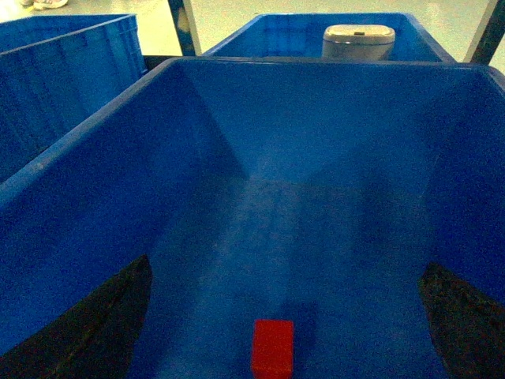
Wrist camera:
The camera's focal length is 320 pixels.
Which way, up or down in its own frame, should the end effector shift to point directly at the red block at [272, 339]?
down
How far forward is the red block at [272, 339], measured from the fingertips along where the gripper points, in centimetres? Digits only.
8.0
